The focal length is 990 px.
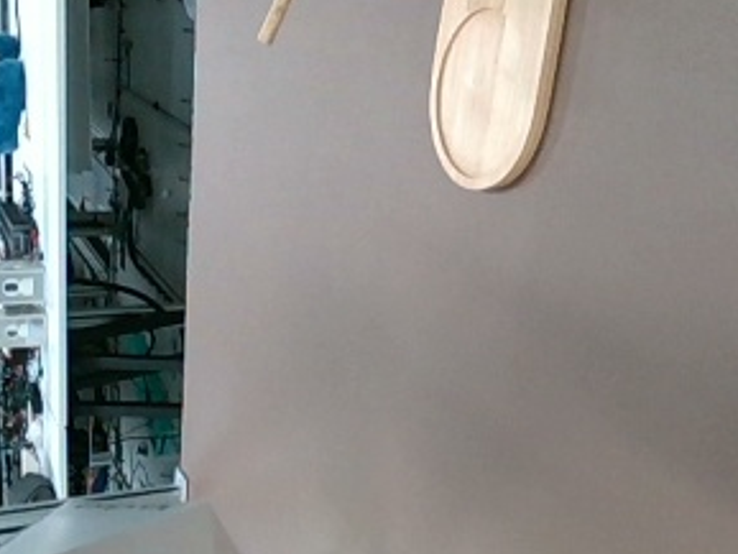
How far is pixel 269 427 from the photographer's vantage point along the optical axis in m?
1.187

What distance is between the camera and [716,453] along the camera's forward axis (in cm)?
56.6

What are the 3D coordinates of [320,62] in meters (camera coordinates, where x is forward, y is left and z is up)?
(1.015, 0.050, 0.211)

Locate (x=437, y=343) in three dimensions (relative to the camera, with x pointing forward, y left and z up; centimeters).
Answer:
(83.1, -5.7, -5.7)

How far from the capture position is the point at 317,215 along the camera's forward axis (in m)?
1.036

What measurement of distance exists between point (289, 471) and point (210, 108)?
1.628 ft

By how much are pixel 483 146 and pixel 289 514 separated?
57.4 cm

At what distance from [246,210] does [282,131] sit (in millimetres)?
147

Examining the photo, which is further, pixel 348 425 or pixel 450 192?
pixel 348 425

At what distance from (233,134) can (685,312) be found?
0.774 metres

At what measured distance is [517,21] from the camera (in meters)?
0.701

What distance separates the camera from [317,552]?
3.530 feet

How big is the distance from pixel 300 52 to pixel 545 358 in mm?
499

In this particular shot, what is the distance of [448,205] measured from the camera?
81.2 centimetres

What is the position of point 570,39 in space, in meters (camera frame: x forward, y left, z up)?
(0.673, -0.130, 0.153)

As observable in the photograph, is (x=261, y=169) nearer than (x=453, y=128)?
No

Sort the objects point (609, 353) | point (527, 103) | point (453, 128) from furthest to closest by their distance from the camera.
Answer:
point (453, 128), point (527, 103), point (609, 353)

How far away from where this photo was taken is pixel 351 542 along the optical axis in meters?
1.000

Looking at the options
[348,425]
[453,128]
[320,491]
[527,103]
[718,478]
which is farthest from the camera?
[320,491]

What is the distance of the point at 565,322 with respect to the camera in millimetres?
683

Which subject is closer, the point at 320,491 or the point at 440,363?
the point at 440,363

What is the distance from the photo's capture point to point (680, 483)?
590 mm

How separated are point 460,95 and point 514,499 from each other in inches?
12.04
